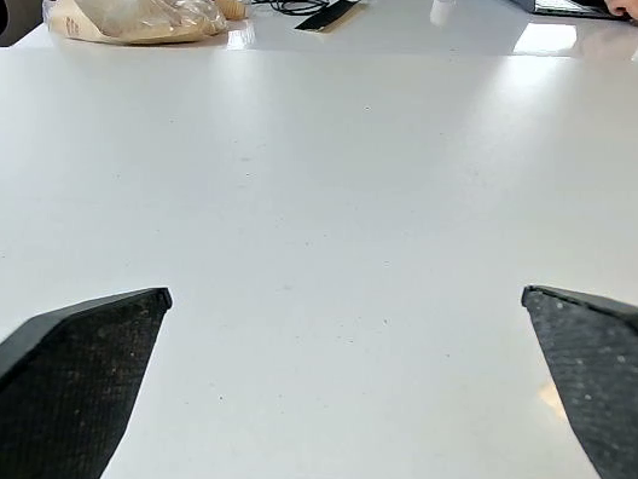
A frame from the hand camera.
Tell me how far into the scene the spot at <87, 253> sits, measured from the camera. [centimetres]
The camera is 23.5 centimetres from the spot at <87, 253>.
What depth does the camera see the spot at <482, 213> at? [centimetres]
That's 28.3 centimetres.
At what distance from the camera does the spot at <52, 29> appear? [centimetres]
It's roughly 52.7 centimetres from the lens.
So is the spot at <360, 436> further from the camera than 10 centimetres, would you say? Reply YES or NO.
YES
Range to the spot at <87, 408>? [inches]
Approximately 2.6 inches.
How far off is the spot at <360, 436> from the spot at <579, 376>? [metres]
They're about 0.110 metres apart.
